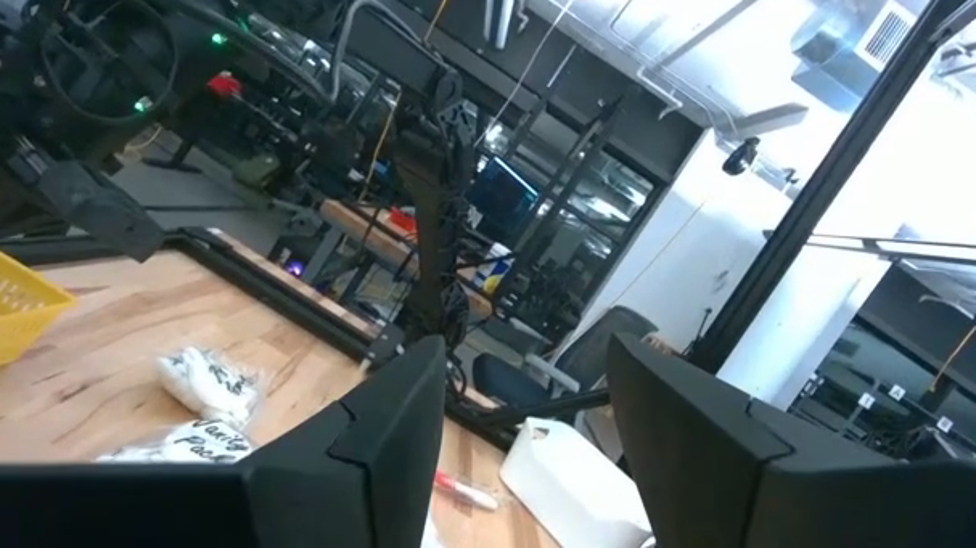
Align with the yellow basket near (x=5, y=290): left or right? Left
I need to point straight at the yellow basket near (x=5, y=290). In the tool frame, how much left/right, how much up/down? 13.9 in to the left / 3.4 in down
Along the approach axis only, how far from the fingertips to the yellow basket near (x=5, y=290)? Approximately 9.5 in
